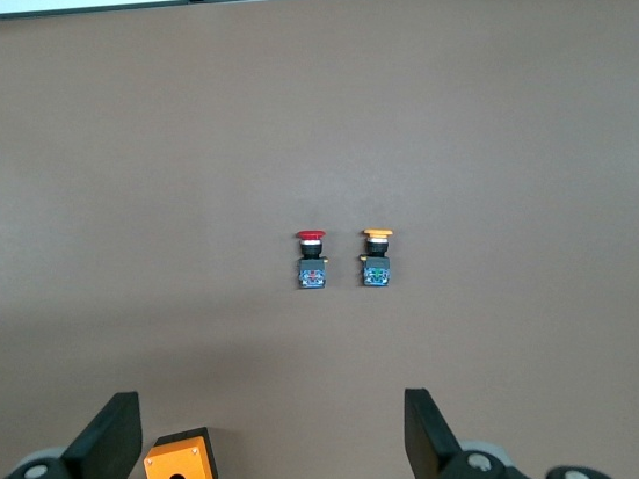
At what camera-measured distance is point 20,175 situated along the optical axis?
60.6 centimetres

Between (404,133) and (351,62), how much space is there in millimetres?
126

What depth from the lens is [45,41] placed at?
0.608 metres

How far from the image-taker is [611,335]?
662 mm

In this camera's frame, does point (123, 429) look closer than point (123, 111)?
Yes

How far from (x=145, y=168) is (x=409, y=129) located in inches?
14.86

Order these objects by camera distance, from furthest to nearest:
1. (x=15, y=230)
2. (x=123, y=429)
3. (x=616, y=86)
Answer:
(x=616, y=86) > (x=15, y=230) > (x=123, y=429)

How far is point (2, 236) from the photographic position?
0.605 metres

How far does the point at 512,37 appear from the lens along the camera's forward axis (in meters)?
0.650

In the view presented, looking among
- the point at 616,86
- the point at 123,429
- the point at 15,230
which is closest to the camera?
the point at 123,429

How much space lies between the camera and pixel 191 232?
2.041 feet

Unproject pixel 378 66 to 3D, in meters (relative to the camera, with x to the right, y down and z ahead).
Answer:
(0.084, -0.246, 0.638)

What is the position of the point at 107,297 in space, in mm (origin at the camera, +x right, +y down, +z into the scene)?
(-297, 81, 614)

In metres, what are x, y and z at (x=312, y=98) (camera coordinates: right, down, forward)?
(-0.010, -0.200, 0.632)

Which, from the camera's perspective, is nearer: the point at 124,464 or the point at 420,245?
the point at 124,464

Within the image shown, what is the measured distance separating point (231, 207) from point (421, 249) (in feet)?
0.903

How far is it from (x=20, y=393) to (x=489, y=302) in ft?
2.212

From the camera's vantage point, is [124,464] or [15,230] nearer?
[124,464]

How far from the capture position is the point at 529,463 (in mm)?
655

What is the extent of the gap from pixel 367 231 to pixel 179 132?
29.6 cm

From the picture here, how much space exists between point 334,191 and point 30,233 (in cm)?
43.0

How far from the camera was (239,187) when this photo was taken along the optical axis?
626mm

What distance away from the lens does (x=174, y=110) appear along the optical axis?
62.0 cm
